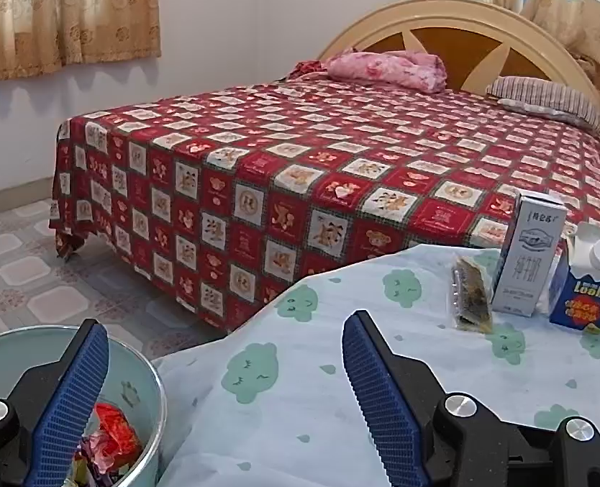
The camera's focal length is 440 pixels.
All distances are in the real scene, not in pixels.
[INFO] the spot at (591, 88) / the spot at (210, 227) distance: 2.205 meters
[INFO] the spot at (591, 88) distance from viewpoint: 1.944 meters
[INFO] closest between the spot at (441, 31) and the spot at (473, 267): the spot at (473, 267)
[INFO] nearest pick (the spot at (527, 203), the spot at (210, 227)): the spot at (527, 203)
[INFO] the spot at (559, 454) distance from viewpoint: 0.071 meters
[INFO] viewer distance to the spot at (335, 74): 2.317 meters
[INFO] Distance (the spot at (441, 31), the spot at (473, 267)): 2.327 meters
